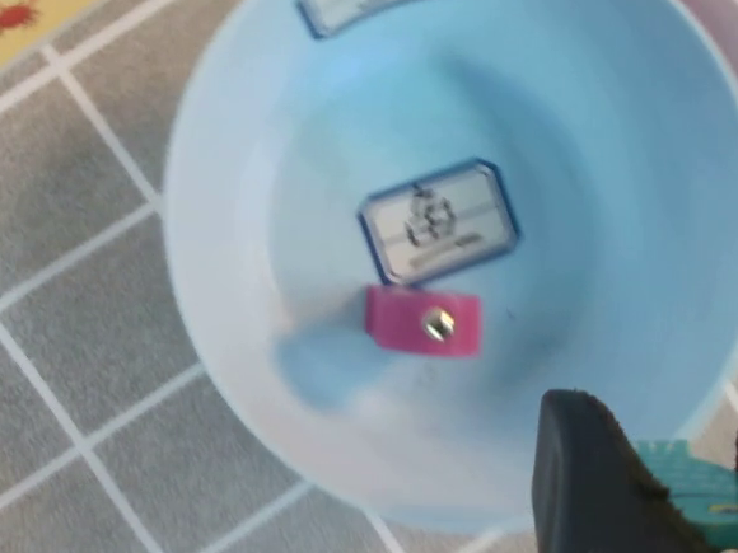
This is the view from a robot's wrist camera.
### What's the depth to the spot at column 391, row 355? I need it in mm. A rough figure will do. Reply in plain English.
The z-distance from the camera to the spot at column 391, row 355 is 191 mm.

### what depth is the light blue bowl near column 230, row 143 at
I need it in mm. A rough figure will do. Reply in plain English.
The light blue bowl near column 230, row 143 is at a depth of 167 mm.

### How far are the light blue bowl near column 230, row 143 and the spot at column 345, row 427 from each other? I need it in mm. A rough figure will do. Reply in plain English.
Measured point to point, the light blue bowl near column 230, row 143 and the spot at column 345, row 427 are 69 mm apart.

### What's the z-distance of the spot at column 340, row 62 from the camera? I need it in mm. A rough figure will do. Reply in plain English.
From where the picture was taken, the spot at column 340, row 62 is about 186 mm away.

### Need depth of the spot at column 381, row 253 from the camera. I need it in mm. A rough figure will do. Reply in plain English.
Measured from the camera, the spot at column 381, row 253 is 191 mm away.

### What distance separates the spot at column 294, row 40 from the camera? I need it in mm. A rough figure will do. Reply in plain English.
The distance from the camera to the spot at column 294, row 40 is 168 mm.

